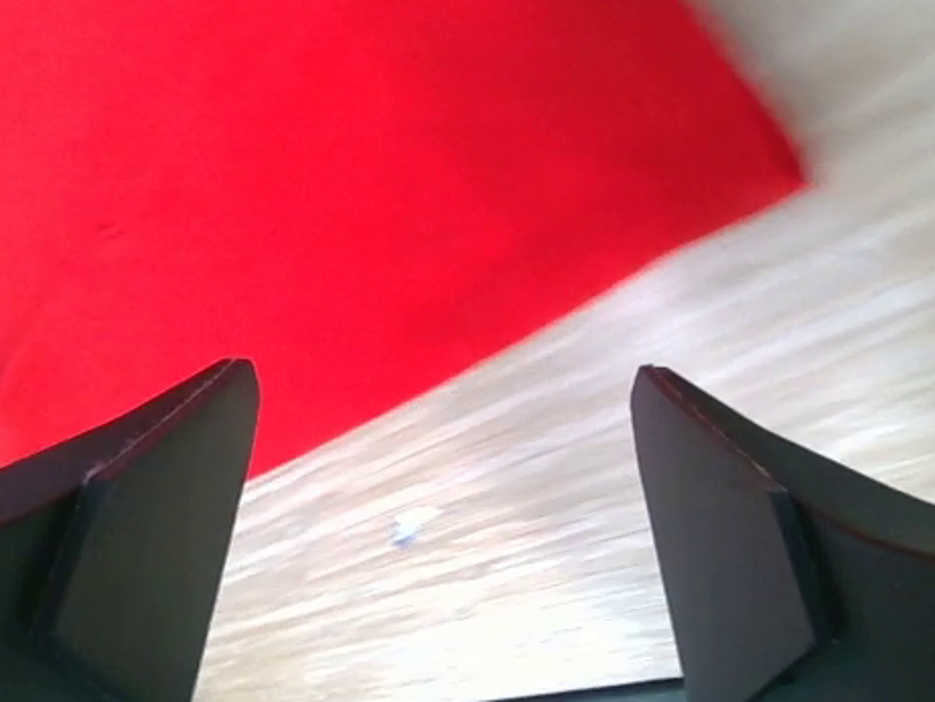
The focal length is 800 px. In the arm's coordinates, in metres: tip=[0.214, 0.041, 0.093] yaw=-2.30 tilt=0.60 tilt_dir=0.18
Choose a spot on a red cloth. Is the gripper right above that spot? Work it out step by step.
Red cloth: pixel (317, 88)
Where the gripper would land: (581, 220)
Error right in the image: about -0.079 m
Error up in the image: about 0.024 m
Image right, in the arm's axes = (cos(yaw), sin(yaw)) = (cos(-2.30), sin(-2.30)) = (-0.666, -0.746)
Image up, in the arm's axes = (-sin(yaw), cos(yaw)) = (0.746, -0.666)
Move = error right * image right + error up * image up = -0.079 * (-0.666, -0.746) + 0.024 * (0.746, -0.666) = (0.071, 0.043) m
New position = tip + move = (0.214, 0.041) + (0.071, 0.043) = (0.285, 0.084) m
Distance to move = sqrt(0.071^2 + 0.043^2) = 0.083 m
Lined up (within 0.02 m)? 0.083 >= 0.02, so no
